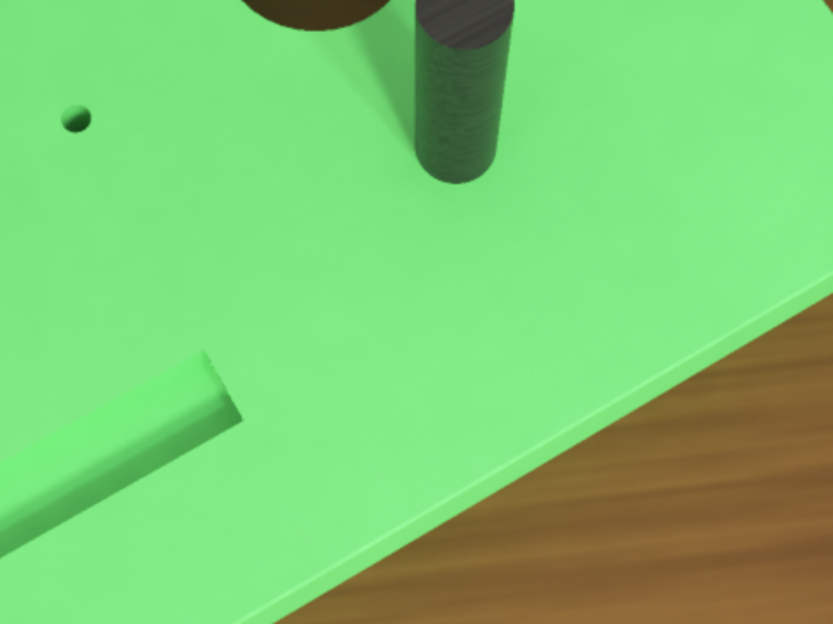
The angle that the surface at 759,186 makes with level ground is 0°.
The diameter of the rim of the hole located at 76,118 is 0.5 centimetres.
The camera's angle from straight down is 16°.
